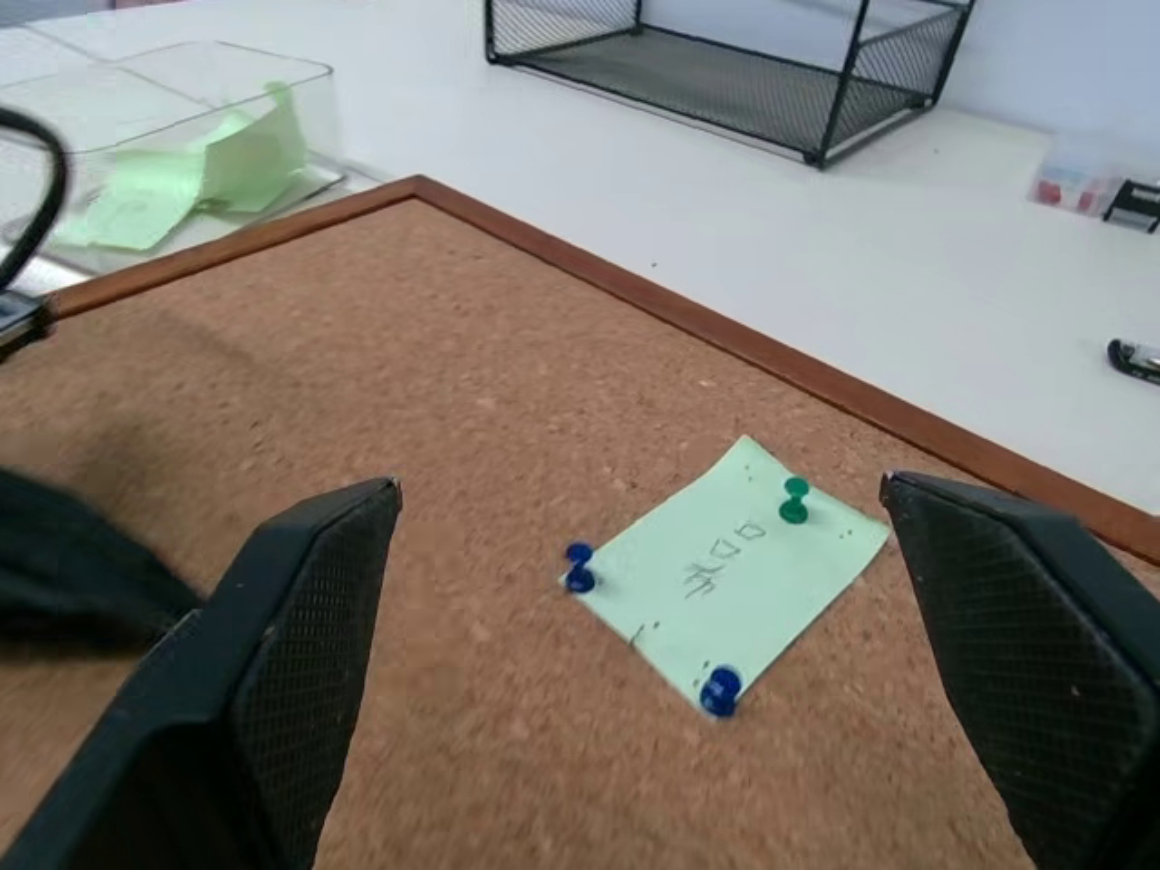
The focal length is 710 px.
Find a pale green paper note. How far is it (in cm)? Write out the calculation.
Position in the image: (733, 568)
Edge pixels: (669, 501), (800, 629)
Span in pixels = sqrt((800 - 669)**2 + (629 - 501)**2) = 183 px
Physical span ~ 4.9 cm
Distance from the camera = focal length * physical span / span in pixels = 710 * 4.9 / 183 = 19.0 cm
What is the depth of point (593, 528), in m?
0.19
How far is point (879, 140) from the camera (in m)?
0.48
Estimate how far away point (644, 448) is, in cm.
22.0
